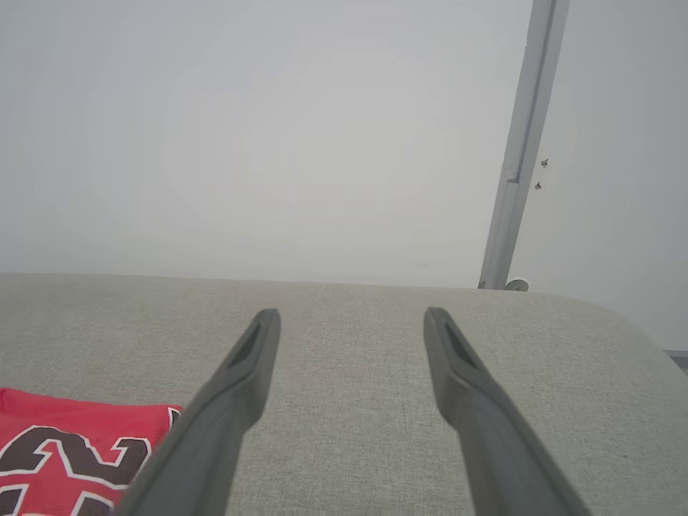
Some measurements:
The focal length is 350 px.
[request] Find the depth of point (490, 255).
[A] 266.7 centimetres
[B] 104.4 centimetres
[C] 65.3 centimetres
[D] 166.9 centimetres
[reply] C
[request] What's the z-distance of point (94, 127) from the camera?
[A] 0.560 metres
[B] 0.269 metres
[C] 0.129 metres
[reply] A
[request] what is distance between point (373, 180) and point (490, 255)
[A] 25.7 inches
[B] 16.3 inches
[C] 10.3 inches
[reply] C
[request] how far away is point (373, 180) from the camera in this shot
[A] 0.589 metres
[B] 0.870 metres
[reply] A
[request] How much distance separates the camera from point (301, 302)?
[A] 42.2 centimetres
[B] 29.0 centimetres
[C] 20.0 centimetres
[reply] A
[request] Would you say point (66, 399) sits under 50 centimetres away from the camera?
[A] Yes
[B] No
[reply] A
